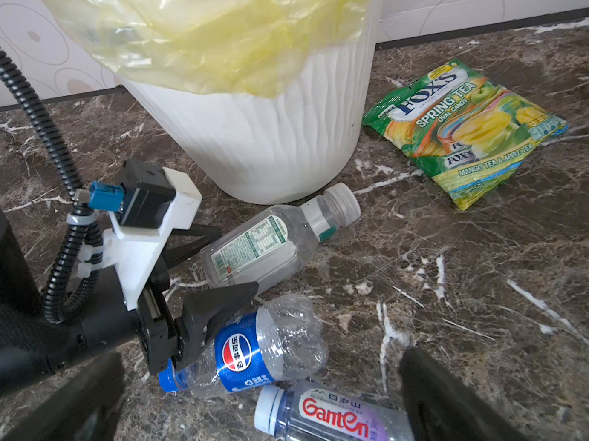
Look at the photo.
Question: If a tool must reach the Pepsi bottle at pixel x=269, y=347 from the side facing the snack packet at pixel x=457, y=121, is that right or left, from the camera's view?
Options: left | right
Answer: right

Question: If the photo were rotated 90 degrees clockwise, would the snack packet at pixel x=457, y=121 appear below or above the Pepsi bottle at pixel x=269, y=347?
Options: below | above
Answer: below

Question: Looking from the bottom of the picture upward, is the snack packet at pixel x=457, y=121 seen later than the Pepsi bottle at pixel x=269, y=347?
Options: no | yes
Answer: yes

